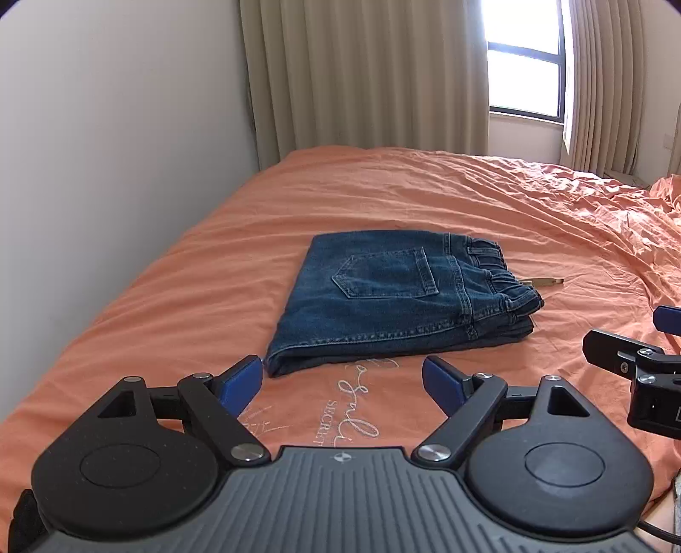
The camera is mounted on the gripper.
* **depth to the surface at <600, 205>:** 67.9 cm
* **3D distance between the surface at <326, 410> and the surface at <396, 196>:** 57.4 cm
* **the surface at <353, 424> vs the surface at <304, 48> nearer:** The surface at <353, 424>
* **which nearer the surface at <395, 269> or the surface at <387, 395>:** The surface at <387, 395>
